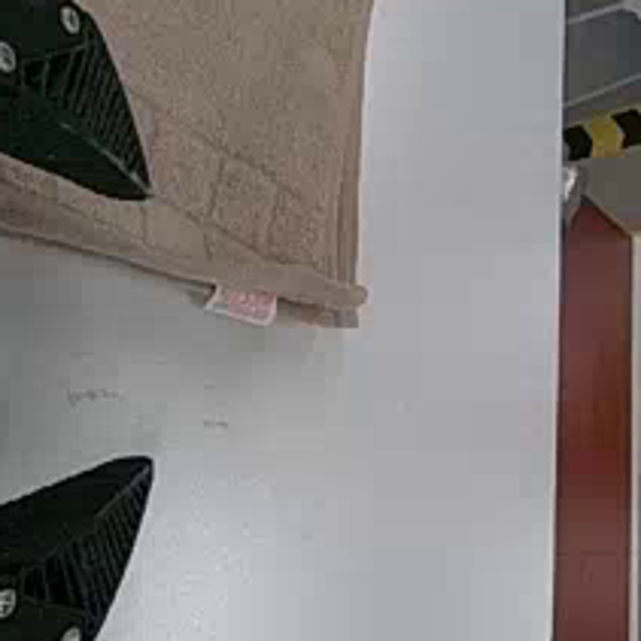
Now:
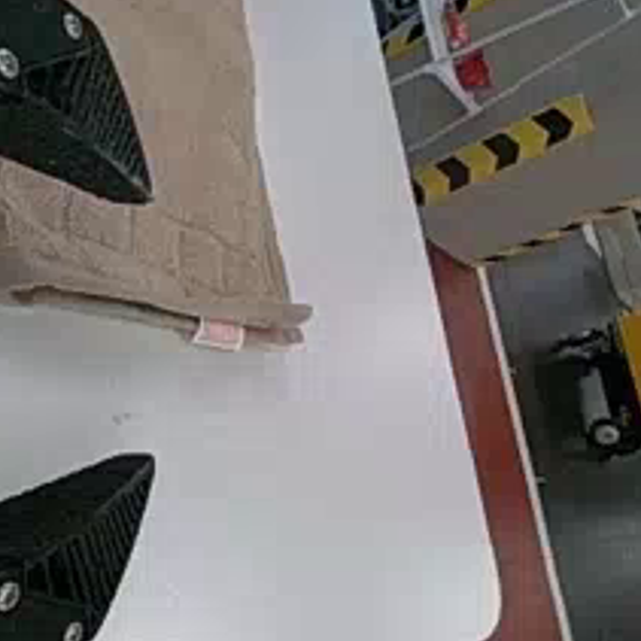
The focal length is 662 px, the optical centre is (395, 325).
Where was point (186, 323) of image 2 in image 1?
[198, 287]
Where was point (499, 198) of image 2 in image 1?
out of view
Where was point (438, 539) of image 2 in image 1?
[486, 580]
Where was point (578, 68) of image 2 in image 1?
out of view
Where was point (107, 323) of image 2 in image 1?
[92, 270]
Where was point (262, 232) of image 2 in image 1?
[340, 178]
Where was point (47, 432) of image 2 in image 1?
out of view
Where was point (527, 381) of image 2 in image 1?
out of view
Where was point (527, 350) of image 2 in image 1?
out of view
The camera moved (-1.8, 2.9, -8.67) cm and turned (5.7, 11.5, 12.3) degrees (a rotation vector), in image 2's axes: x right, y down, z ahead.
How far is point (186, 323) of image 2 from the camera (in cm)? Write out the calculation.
Same point in image 1: (198, 287)
Lens distortion: small
Without the rotation = (198, 287) rotated by (-5.7, -11.5, -12.3) degrees = (45, 414)
Parallax in x = 45 − 186 = -141 px
Pixels from centre = 45 − 395 = -350 px
Depth = (focal length × move right − pixels from centre × move ahead) ÷ parallax = (662 × (-1.8) − (-350) × (-8.67)) ÷ (-141) = (-1191.6 − 3034.5) ÷ (-141) = -4226.1 ÷ (-141) = 30.0 cm
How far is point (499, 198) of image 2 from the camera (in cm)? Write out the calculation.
Same point in image 1: out of view, so can't triangulate
Depth ≈ 254.8 cm
